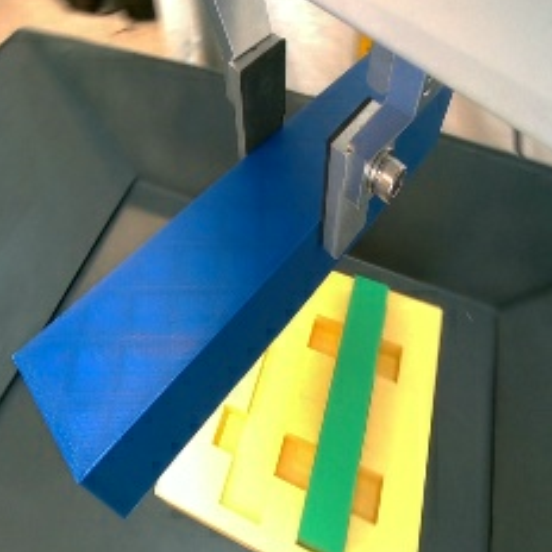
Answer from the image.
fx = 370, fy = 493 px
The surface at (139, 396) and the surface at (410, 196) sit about 39.0 centimetres from each other.
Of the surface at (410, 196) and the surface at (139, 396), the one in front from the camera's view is the surface at (139, 396).
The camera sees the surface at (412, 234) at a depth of 45.0 centimetres.
